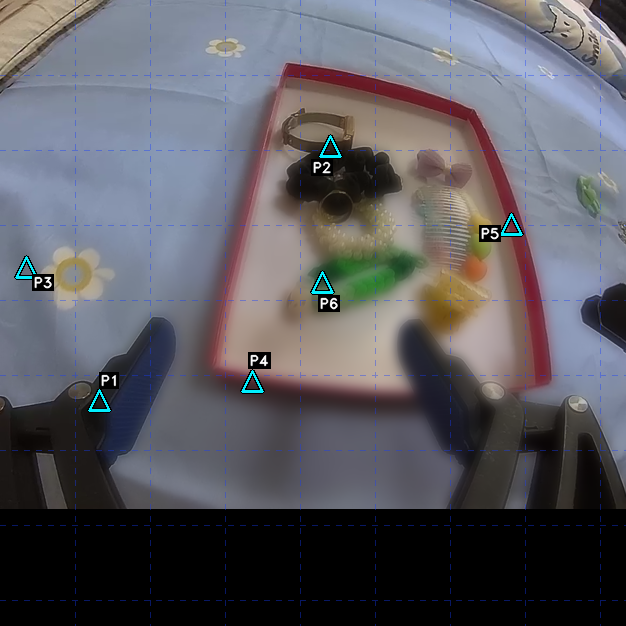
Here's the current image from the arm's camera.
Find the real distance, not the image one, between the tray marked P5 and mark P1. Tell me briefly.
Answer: approx 11.5 in
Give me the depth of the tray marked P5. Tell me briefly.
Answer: Depth: 9.7 in.
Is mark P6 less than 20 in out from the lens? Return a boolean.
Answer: true
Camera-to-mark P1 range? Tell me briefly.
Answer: Roughly 2.5 in.
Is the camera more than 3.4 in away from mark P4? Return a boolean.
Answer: true
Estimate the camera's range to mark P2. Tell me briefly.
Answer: I'd say 9.7 in.
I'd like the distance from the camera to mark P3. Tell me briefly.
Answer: Maybe 6.4 in.
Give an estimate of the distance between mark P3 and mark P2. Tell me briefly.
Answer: I'd say 9.5 in.
